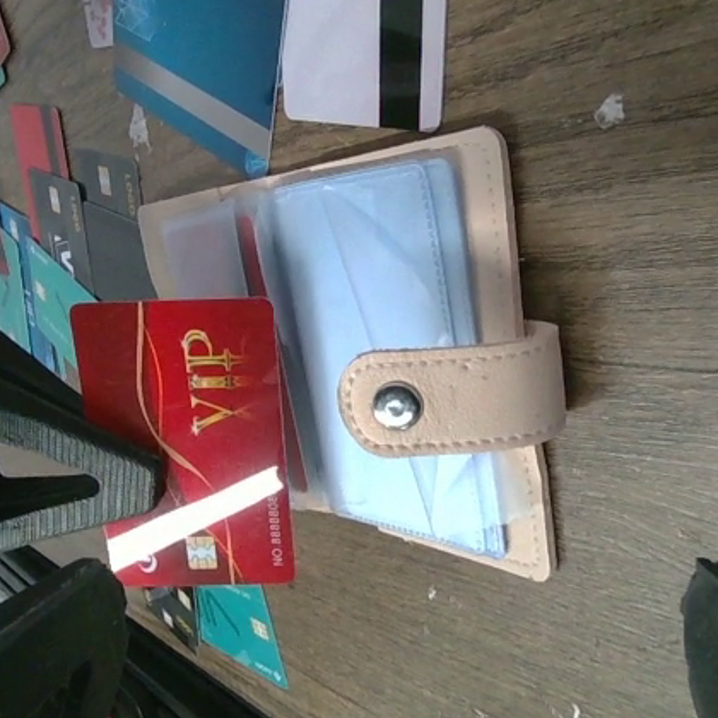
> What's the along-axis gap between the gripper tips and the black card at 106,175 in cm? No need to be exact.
about 19 centimeters
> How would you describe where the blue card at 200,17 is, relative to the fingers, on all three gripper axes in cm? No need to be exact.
left: 6 centimeters, up: 8 centimeters and forward: 14 centimeters
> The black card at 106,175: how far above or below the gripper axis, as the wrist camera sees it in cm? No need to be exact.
up: 3 centimeters
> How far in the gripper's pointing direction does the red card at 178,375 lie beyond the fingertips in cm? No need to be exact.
about 9 centimeters
